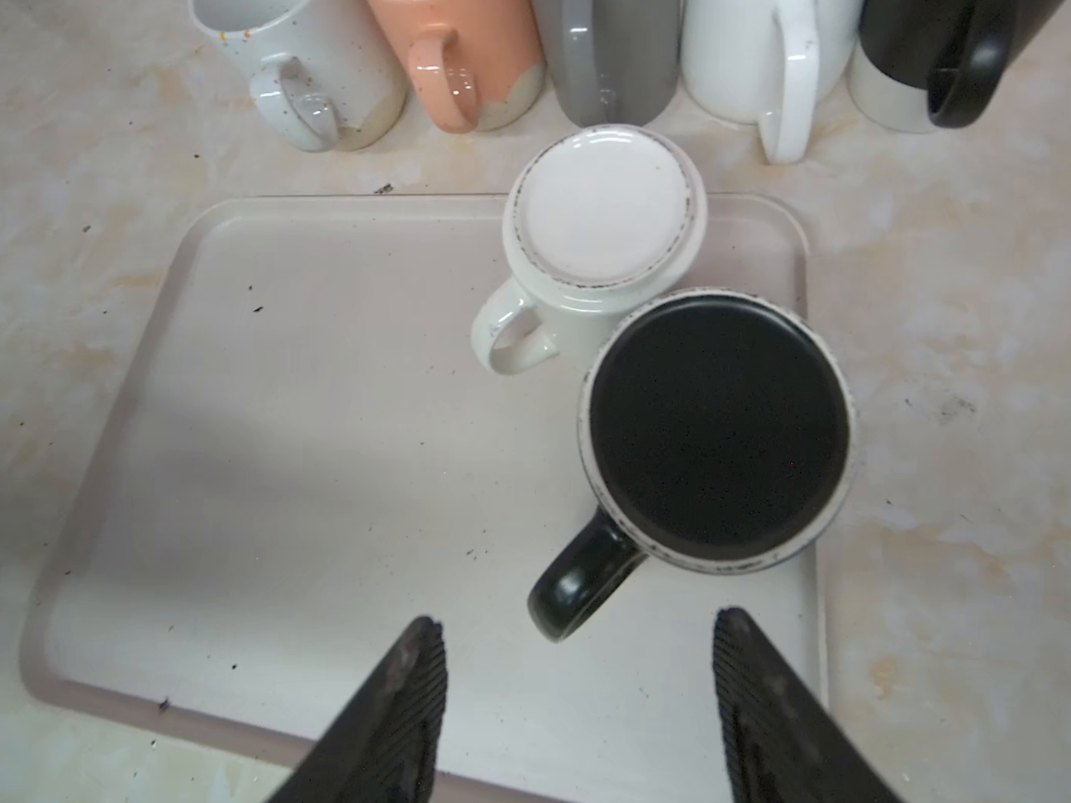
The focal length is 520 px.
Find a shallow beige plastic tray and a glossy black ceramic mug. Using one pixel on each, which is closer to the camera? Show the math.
Shallow beige plastic tray: pixel (299, 427), depth ≈ 28.3 cm
Glossy black ceramic mug: pixel (718, 435), depth ≈ 14.9 cm
Comparison: 14.9 < 28.3
Closer: glossy black ceramic mug
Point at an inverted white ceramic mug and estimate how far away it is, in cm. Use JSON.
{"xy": [606, 220], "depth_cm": 19.9}
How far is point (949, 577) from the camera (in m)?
0.21
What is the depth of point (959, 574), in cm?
20.9
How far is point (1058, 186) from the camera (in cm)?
25.7
